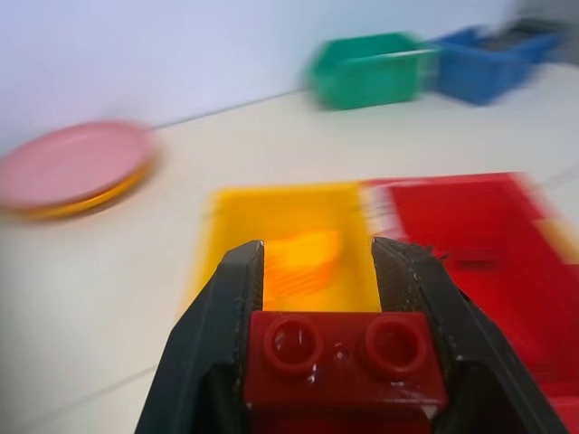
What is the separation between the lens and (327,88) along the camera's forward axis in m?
0.559

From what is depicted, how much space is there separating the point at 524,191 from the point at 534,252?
4.6 centimetres

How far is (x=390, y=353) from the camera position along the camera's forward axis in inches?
2.51

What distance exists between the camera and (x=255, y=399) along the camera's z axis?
0.059 metres

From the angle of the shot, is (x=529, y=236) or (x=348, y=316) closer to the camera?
(x=348, y=316)

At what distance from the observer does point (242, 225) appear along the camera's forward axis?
0.982ft

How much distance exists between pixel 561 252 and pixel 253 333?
226mm

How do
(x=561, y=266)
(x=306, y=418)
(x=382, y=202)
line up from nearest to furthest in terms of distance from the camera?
(x=306, y=418) → (x=561, y=266) → (x=382, y=202)

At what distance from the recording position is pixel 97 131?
515mm

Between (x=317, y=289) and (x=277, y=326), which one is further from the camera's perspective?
(x=317, y=289)

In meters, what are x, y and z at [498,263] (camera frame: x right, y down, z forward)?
(0.166, 0.036, 0.281)

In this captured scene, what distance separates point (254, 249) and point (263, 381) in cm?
3.7

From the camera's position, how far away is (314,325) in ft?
0.209

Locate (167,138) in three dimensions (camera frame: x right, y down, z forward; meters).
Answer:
(-0.180, -0.117, 0.527)

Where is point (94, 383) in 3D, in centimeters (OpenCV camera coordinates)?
(-14.1, 12.1, 25.6)

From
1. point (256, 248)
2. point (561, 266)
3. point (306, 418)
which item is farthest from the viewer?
point (561, 266)

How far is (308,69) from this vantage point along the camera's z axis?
61.8 cm

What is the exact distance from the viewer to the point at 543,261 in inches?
8.99

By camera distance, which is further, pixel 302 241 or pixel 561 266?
pixel 302 241

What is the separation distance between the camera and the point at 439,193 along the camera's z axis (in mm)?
276

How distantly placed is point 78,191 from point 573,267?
1.528ft

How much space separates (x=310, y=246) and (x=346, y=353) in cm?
23.5

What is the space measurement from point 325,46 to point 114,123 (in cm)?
36.5
